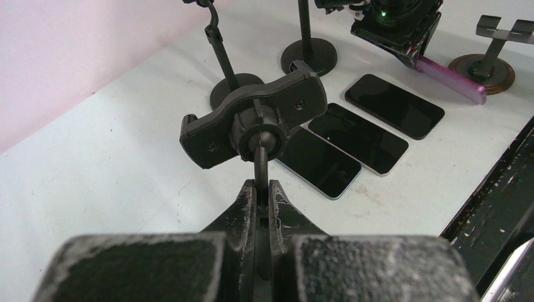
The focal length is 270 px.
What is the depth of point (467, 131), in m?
0.393
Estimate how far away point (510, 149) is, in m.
0.366
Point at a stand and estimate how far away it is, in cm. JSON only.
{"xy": [312, 50], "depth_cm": 53.5}
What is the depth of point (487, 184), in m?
0.347
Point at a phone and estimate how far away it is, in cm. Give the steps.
Location: (395, 106)
Edges: (352, 86), (434, 127)
Span in the image = √((434 - 352)² + (127 - 86)²) = 92 px
Actual span ≈ 14.6 cm
Distance = focal length · actual span / span in the image = 270 · 14.6 / 92 = 42.8 cm
